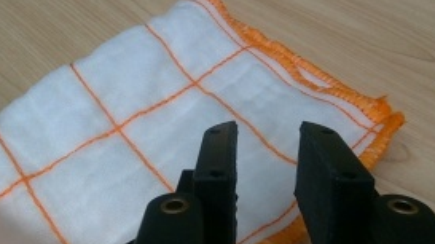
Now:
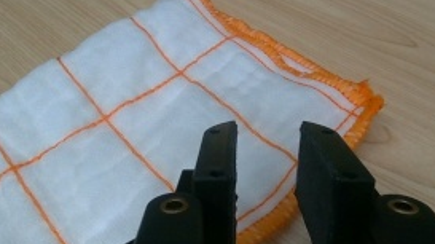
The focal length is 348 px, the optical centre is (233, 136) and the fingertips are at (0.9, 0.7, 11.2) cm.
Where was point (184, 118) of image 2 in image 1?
[198, 131]
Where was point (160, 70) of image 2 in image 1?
[174, 80]
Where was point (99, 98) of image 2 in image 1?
[112, 107]
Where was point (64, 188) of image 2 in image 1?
[74, 200]
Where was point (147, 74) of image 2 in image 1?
[161, 83]
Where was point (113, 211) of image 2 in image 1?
[125, 224]
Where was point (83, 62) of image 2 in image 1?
[96, 70]
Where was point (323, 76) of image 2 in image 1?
[341, 91]
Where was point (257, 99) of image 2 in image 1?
[273, 114]
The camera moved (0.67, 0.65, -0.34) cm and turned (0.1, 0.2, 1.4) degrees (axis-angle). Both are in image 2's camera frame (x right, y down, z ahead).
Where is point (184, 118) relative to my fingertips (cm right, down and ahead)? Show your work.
Same point in image 1: (198, 131)
Lens distortion: small
Without the rotation = (198, 131) rotated by (-0.1, -0.2, -1.4) degrees = (197, 132)
Disparity in y = 132 − 118 = 14 px
Pixels from centre = 132 − 136 = -4 px
Depth = (focal length × move down − pixels from centre × move ahead) ÷ disparity = (348 × 0.65 − (-4) × (-0.34)) ÷ 14 = (226.2 − 1.36) ÷ 14 = 224.84 ÷ 14 = 16.1 cm
Right of the camera = (x − centre x) × depth ÷ focal length = (184 − 233) × 16.1 ÷ 348 = -2.3 cm
Down from the camera = (y − centre y) × depth ÷ focal length = (118 − 136) × 16.1 ÷ 348 = -0.8 cm
Offset = (right, down, depth) − fingertips = (-2.3, -0.8, 16.1) − (0.9, 0.7, 11.2) = (-3.2, -1.5, 4.9) cm
Is that point where the fingertips would close? no
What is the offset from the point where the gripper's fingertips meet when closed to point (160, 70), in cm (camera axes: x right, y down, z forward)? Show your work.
Same point in image 1: (174, 80)
Lens distortion: small
Without the rotation = (174, 80) rotated by (-0.1, -0.2, -1.4) degrees = (171, 82)
Disparity in y = 82 − 70 = 12 px
Pixels from centre = 82 − 136 = -54 px
Depth = (focal length × move down − pixels from centre × move ahead) ÷ disparity = (348 × 0.65 − (-54) × (-0.34)) ÷ 12 = (226.2 − 18.36) ÷ 12 = 207.84 ÷ 12 = 17.3 cm
Right of the camera = (x − centre x) × depth ÷ focal length = (160 − 233) × 17.3 ÷ 348 = -3.6 cm
Down from the camera = (y − centre y) × depth ÷ focal length = (70 − 136) × 17.3 ÷ 348 = -3.3 cm
Offset = (right, down, depth) − fingertips = (-3.6, -3.3, 17.3) − (0.9, 0.7, 11.2) = (-4.5, -4.0, 6.1) cm
Is that point where the fingertips would close? no
